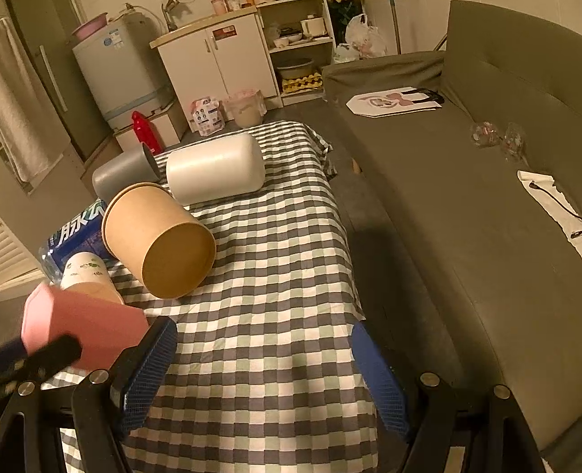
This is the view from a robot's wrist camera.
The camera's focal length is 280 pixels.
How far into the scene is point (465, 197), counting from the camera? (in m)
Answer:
Roughly 0.535 m from the viewpoint.
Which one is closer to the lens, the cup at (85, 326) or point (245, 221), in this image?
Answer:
The cup at (85, 326), by the look of it.
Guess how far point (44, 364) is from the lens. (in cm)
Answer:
Its depth is about 8.9 cm.
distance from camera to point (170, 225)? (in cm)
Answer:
Roughly 19.7 cm.
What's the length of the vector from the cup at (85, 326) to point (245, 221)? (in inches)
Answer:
Roughly 7.4 in.
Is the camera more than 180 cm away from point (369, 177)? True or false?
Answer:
False.
